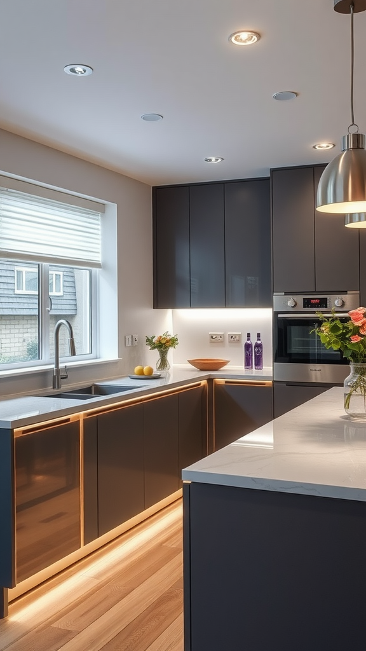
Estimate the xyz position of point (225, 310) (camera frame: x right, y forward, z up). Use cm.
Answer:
(38, 539, 13)

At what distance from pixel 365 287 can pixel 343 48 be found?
219 cm

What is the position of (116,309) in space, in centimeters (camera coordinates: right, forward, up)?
(-51, 471, 12)

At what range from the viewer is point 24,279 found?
391cm

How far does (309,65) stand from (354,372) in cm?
136

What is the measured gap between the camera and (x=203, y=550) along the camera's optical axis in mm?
1749

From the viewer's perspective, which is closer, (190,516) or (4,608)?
(190,516)

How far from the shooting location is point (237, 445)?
6.77ft

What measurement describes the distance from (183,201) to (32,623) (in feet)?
11.5

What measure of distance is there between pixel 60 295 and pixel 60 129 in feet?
3.97

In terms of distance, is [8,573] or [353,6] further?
[8,573]

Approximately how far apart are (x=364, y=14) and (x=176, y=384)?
8.65 feet

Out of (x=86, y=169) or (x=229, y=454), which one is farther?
(x=86, y=169)

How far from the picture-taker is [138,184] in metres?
5.03

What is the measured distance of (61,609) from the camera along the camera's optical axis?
9.15ft

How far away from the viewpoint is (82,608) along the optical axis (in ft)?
9.20

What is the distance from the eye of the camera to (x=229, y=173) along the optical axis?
483 cm

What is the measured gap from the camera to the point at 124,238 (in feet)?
15.8

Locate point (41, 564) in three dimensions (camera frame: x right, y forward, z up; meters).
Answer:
(-0.68, 2.93, -1.15)

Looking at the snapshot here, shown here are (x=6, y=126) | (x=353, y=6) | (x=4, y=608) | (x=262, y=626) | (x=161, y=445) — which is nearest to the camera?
(x=262, y=626)

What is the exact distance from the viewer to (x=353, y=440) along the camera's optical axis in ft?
6.88

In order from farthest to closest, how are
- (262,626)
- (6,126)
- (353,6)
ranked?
(6,126), (353,6), (262,626)

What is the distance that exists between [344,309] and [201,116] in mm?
1863
